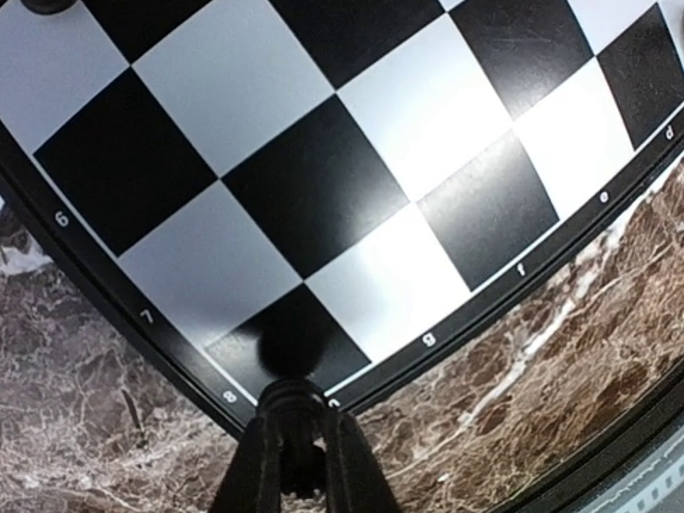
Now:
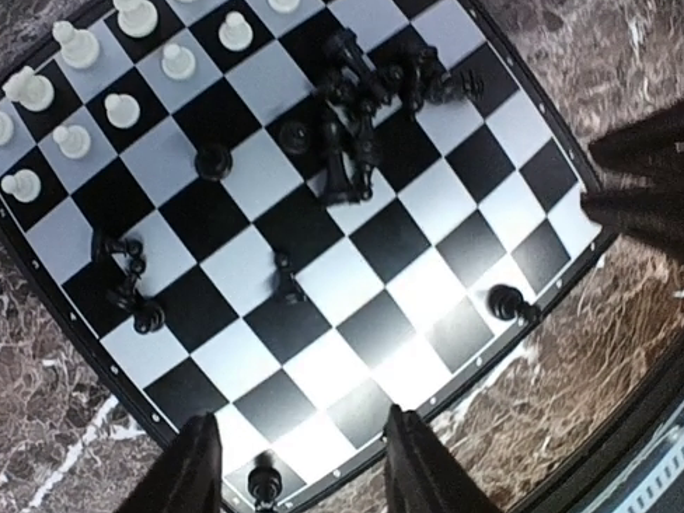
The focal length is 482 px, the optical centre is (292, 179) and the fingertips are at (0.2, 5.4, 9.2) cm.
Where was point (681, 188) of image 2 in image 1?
out of view
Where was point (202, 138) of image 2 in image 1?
out of view
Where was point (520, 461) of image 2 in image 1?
[667, 325]
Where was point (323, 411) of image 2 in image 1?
[415, 202]
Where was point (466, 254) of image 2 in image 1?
out of view
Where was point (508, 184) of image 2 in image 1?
out of view
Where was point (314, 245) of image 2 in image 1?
out of view
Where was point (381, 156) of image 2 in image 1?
out of view
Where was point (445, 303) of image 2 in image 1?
[627, 10]
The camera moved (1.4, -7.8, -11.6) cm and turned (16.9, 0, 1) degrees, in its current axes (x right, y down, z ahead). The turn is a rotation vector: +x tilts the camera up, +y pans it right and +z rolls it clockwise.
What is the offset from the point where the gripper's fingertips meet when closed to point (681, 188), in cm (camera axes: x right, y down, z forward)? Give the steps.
In image 1: out of view, so can't triangulate
Estimated depth: about 10.3 cm
Right of the camera: about 10.8 cm
Down from the camera: about 0.2 cm
Offset = (right, down, depth) - fingertips = (10.8, 0.2, 10.3) - (0.2, 5.4, 9.2) = (10.6, -5.2, 1.1) cm
Is that point where the fingertips would close? no
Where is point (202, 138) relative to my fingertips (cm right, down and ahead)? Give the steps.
In image 1: out of view, so can't triangulate
Estimated depth: about 22.3 cm
Right of the camera = (x - centre x) * depth / focal length = (202 - 292) * 22.3 / 482 = -4.2 cm
Down from the camera = (y - centre y) * depth / focal length = (138 - 179) * 22.3 / 482 = -1.9 cm
Offset = (right, down, depth) - fingertips = (-4.2, -1.9, 22.3) - (0.2, 5.4, 9.2) = (-4.4, -7.3, 13.1) cm
Is that point where the fingertips would close? no
